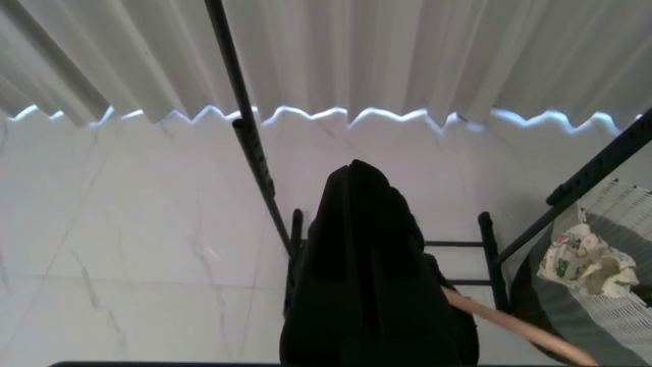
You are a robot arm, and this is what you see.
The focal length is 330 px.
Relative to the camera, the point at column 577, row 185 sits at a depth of 0.7 meters.
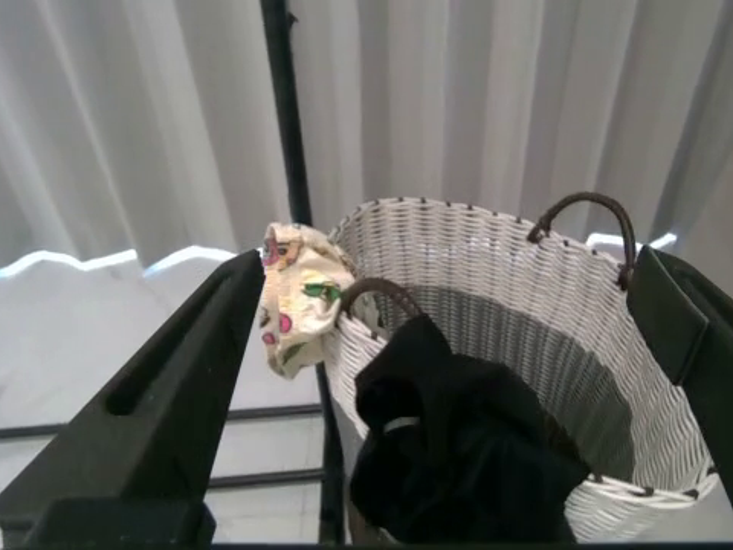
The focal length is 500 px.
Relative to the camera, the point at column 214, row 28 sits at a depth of 1.1 meters.
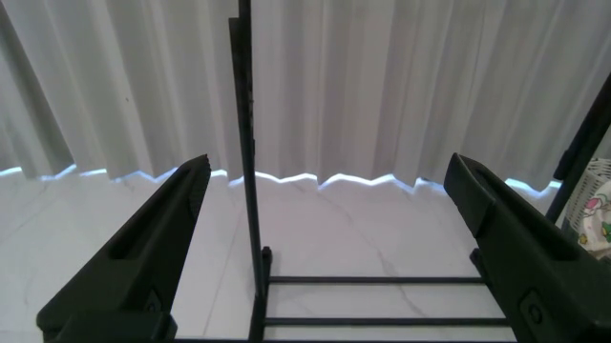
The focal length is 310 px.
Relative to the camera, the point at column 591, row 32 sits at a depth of 1.1 meters.
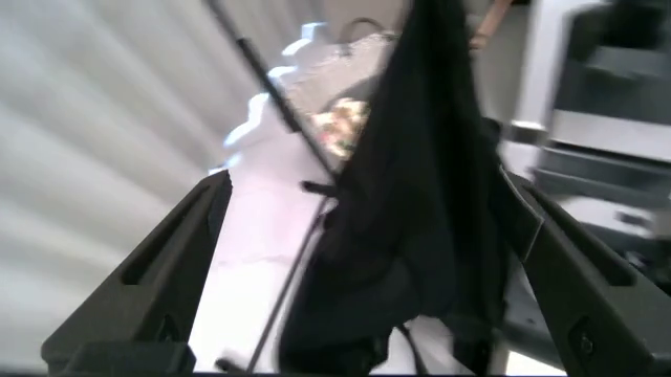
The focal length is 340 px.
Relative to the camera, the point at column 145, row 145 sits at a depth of 1.3 meters.
